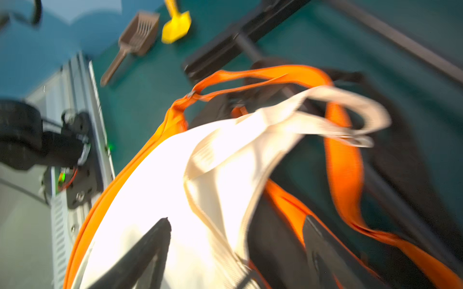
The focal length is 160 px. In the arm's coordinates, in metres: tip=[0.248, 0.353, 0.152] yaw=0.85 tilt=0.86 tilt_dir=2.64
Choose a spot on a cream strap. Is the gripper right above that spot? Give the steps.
Cream strap: pixel (208, 158)
Spot straight below the gripper: (257, 220)
Error right in the image ≈ -0.044 m
Error up in the image ≈ 0.058 m
Image right, in the arm's axes = (cos(yaw), sin(yaw)) = (cos(0.85), sin(0.85)) = (0.660, 0.751)
Image up, in the arm's axes = (-sin(yaw), cos(yaw)) = (-0.751, 0.660)
Move = error right × image right + error up × image up = -0.044 × (0.660, 0.751) + 0.058 × (-0.751, 0.660) = (-0.073, 0.005) m
New position = tip + move = (0.248, 0.353) + (-0.073, 0.005) = (0.175, 0.358) m
Length of the move = √((-0.073)² + 0.005²) = 0.073 m
Lined up (within 0.02 m)? 0.073 ≥ 0.02, so no
